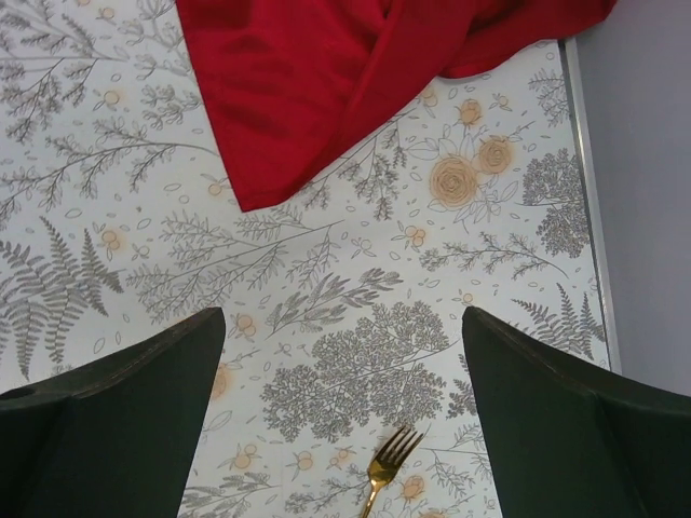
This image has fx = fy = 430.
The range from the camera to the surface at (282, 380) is 318 mm.
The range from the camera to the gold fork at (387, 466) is 336 mm.
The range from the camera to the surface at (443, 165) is 329 mm.
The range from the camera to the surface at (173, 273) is 298 mm.
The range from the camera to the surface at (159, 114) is 289 mm.
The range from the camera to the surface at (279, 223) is 309 mm.
